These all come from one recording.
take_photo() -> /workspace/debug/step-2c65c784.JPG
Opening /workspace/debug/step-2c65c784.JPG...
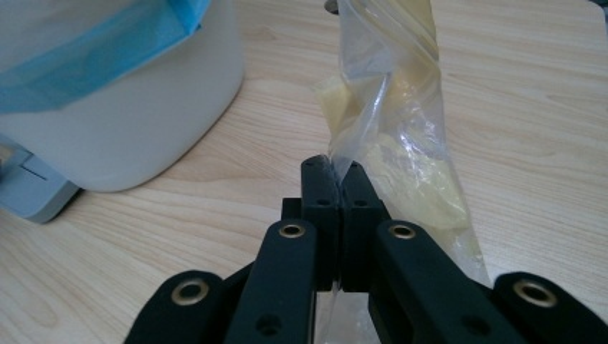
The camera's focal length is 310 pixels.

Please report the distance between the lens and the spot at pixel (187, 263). 7.3 in
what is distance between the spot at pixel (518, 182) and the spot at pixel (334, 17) 9.6 in
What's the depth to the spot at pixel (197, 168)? 9.0 in
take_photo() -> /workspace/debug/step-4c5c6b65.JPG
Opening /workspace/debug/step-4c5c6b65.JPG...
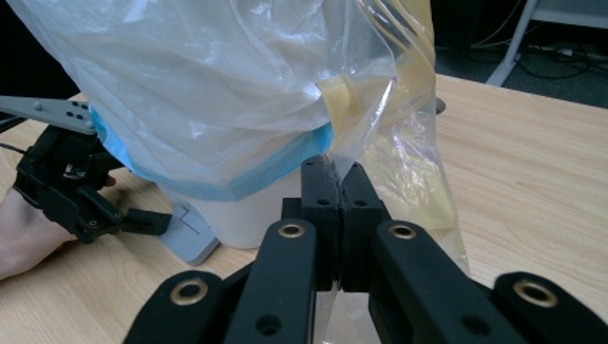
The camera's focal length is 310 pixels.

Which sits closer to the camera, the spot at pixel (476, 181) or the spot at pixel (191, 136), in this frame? the spot at pixel (191, 136)
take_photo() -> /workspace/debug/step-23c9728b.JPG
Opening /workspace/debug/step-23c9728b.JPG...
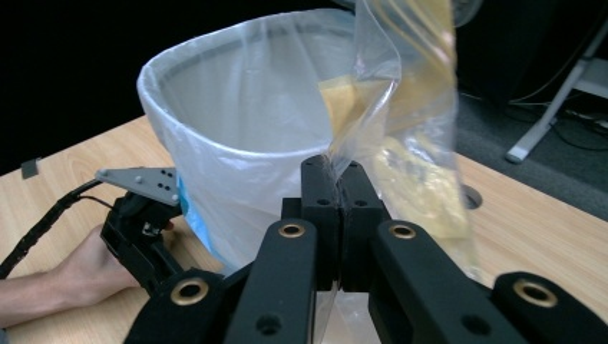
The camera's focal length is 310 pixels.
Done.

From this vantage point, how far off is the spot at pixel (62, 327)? 12.9 in
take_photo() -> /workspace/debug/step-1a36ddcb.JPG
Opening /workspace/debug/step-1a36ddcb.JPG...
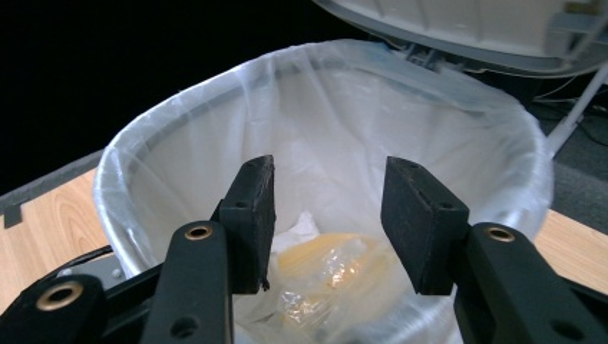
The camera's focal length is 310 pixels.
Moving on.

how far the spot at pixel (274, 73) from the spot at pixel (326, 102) 2.0 in
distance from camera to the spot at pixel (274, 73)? 9.1 in
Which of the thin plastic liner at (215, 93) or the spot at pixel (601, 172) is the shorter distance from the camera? the thin plastic liner at (215, 93)
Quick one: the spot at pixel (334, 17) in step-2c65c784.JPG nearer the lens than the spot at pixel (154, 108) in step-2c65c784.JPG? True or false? false
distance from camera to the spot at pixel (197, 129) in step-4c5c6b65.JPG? 6.9 in
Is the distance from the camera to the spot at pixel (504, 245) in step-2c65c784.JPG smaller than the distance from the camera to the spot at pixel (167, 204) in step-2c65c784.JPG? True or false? true
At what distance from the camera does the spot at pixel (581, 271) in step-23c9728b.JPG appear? 14.1 in
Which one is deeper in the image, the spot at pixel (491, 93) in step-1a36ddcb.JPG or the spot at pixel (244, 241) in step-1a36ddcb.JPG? the spot at pixel (491, 93) in step-1a36ddcb.JPG
